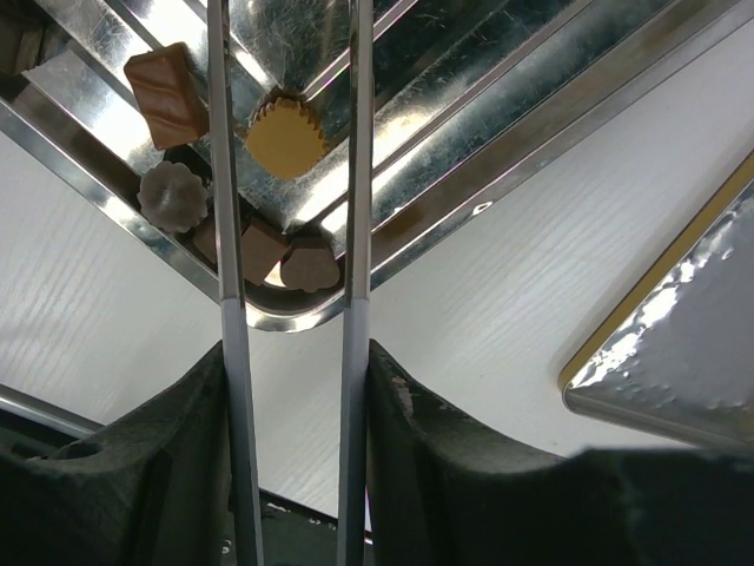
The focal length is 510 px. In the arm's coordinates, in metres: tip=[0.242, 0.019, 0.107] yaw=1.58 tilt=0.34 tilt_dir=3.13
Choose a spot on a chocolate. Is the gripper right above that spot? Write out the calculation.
Chocolate: pixel (156, 71)
Where the gripper would land: (298, 214)
Gap right in the picture ≈ -0.050 m
Gap up in the picture ≈ 0.064 m
Picture right, in the arm's axes = (cos(yaw), sin(yaw)) = (cos(1.58), sin(1.58)) = (-0.009, 1.000)
Picture up, in the arm's axes = (-sin(yaw), cos(yaw)) = (-1.000, -0.009)
Move = gap right × picture right + gap up × picture up = -0.050 × (-0.009, 1.000) + 0.064 × (-1.000, -0.009) = (-0.064, -0.051) m
New position = tip + move = (0.242, 0.019) + (-0.064, -0.051) = (0.178, -0.032) m
Distance to move = √((-0.064)² + (-0.051)²) = 0.082 m
Lined up (within 0.02 m)? 0.082 ≥ 0.02, so no
